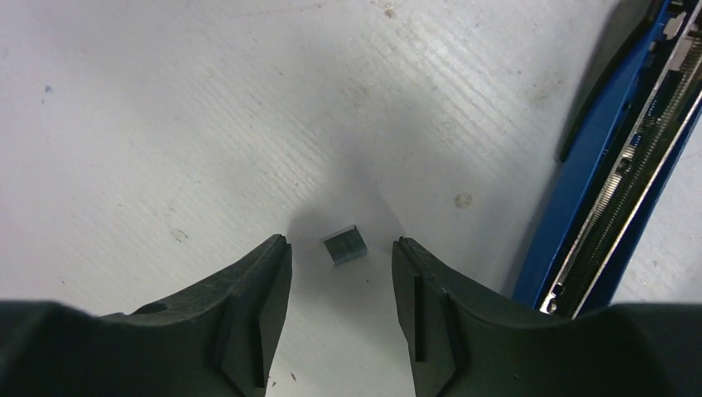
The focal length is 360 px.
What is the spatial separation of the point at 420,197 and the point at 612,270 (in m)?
0.069

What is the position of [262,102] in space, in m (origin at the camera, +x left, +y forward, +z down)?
(0.035, 0.146, -0.039)

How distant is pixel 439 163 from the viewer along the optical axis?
141 millimetres

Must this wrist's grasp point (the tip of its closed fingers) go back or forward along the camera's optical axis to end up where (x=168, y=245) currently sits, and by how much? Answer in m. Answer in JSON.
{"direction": "forward", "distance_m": 0.019}

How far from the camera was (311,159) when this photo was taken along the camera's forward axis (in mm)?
149

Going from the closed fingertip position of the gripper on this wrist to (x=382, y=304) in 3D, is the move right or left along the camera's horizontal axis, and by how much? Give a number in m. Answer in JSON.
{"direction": "right", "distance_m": 0.018}

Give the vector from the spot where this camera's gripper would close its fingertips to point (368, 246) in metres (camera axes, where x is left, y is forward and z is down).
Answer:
(-0.012, 0.005, 0.003)

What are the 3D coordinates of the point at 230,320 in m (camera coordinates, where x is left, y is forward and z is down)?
(0.025, 0.075, 0.026)

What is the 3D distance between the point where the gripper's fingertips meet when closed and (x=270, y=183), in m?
0.039

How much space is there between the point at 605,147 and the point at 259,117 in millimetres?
124

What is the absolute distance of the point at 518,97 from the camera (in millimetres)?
131

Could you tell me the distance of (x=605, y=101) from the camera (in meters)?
0.113

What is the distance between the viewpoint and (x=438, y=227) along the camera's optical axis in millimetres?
147

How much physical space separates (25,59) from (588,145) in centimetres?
22.9

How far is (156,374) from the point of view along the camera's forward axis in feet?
0.170

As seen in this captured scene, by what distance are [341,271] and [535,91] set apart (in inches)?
4.12

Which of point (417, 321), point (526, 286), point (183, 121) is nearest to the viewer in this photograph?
point (417, 321)

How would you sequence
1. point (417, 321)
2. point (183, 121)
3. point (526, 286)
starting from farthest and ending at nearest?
1. point (183, 121)
2. point (526, 286)
3. point (417, 321)

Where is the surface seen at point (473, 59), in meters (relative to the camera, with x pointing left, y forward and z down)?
(-0.046, 0.131, -0.051)

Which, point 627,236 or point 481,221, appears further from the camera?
point 481,221

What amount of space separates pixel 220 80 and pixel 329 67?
0.150ft

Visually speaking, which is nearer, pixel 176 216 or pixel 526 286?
pixel 526 286

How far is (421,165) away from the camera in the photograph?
142 mm

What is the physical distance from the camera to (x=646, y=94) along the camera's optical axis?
4.07 inches

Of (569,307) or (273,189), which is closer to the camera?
(569,307)

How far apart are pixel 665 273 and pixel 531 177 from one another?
6.5 cm

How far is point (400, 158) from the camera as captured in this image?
0.143 m
